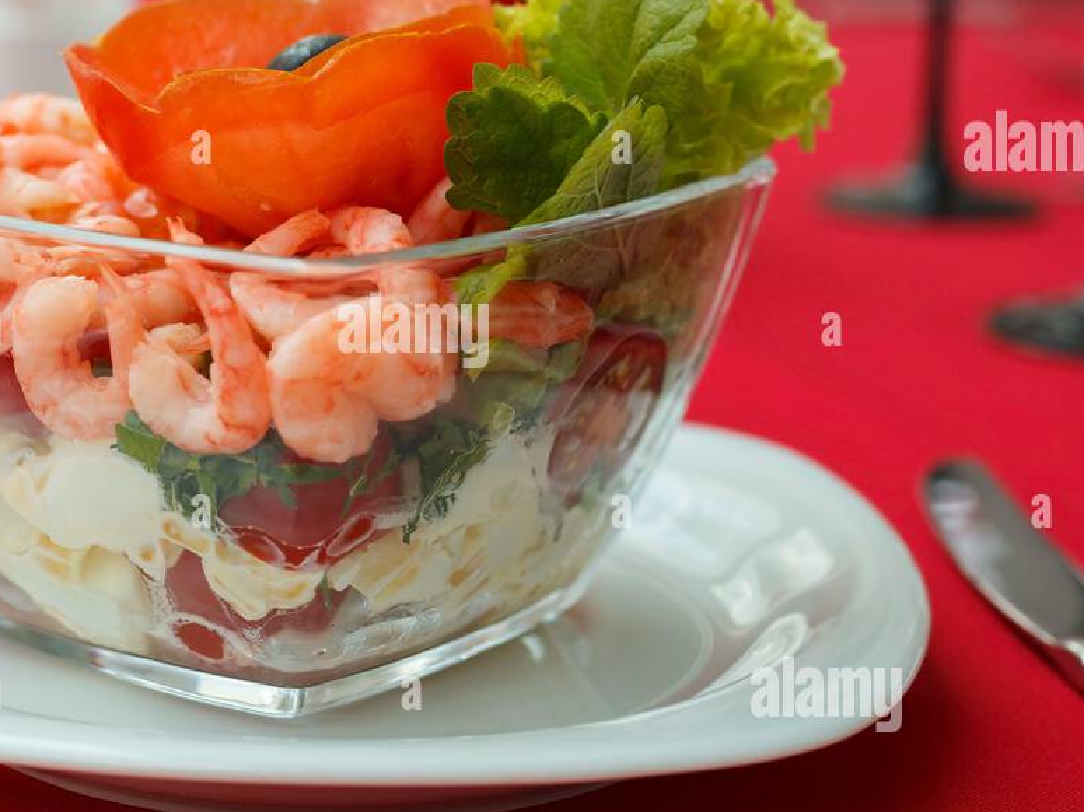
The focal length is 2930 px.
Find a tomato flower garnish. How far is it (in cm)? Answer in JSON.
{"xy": [303, 114], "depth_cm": 41.8}
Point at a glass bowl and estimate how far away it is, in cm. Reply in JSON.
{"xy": [255, 469], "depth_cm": 40.0}
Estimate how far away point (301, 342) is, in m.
0.39
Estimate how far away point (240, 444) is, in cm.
39.5
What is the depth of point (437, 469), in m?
0.41
